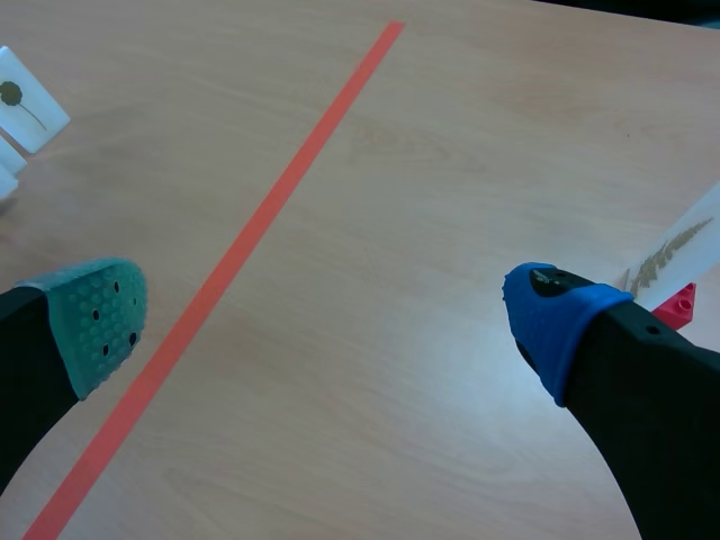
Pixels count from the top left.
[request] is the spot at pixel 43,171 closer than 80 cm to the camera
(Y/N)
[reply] Y.
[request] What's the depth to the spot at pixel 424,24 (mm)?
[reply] I'd say 544 mm.
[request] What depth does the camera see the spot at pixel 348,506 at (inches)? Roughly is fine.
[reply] It's roughly 11 in from the lens.
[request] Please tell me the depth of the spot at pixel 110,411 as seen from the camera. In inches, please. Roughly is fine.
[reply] Somewhere near 12 in.
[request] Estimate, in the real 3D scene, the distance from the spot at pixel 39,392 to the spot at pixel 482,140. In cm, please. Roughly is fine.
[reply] It comes to 42 cm.
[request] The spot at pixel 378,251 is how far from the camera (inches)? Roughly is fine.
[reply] Estimated at 15 in.
